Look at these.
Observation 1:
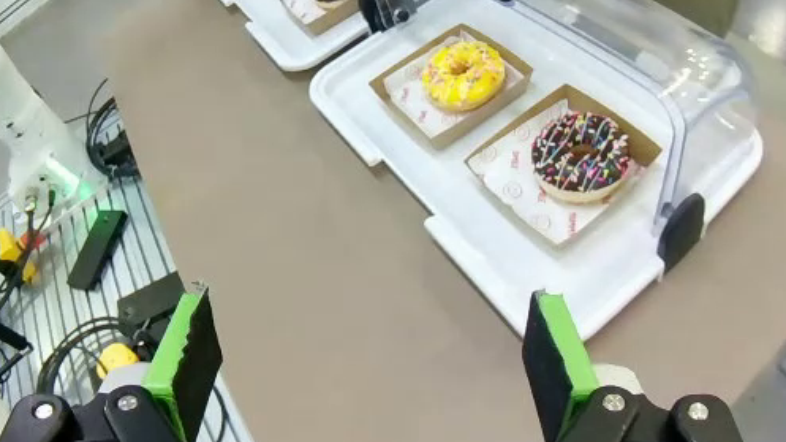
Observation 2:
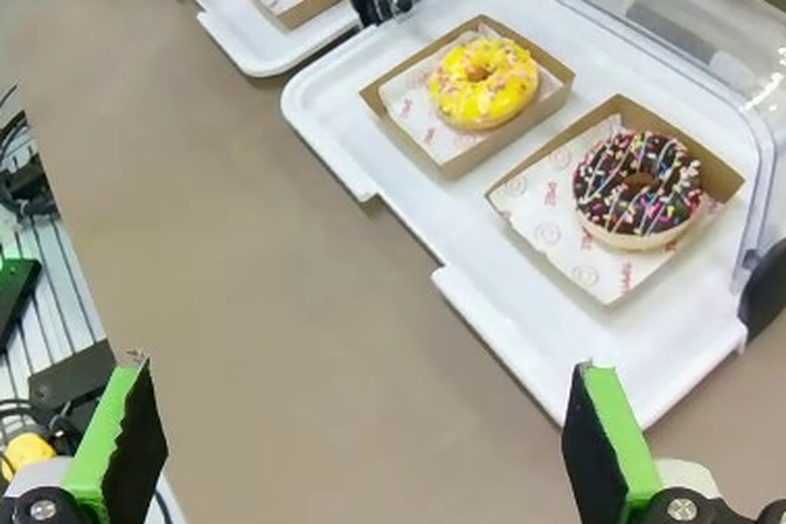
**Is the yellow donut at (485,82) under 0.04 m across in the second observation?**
No

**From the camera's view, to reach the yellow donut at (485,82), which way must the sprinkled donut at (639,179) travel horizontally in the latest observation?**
Left

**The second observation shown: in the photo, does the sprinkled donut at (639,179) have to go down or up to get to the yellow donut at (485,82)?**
Up

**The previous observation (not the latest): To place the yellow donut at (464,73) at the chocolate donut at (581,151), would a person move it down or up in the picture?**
Down

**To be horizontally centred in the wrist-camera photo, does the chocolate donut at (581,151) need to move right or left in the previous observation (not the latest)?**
Left

